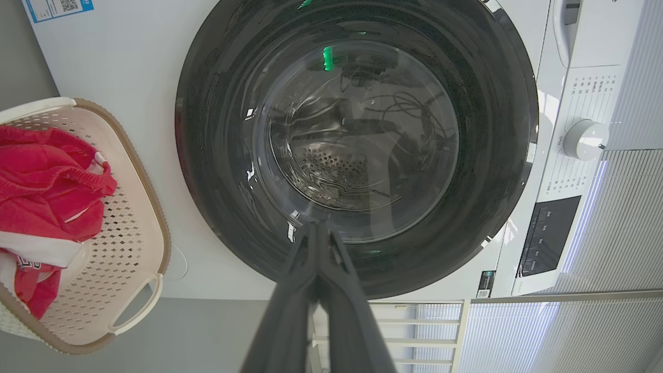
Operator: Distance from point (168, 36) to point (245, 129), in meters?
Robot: 0.152 m
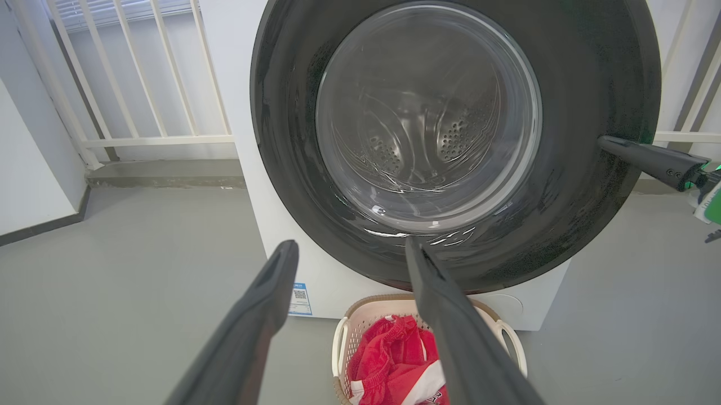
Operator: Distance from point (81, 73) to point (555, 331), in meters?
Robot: 2.129 m
